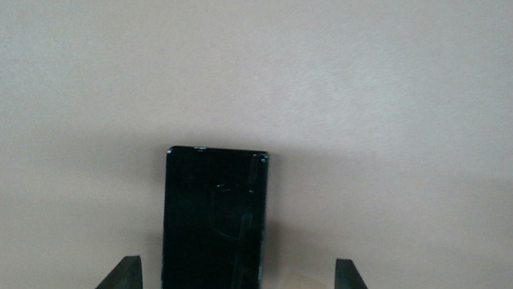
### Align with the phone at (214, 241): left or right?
It's left for the phone at (214, 241).

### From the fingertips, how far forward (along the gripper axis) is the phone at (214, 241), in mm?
55 mm.

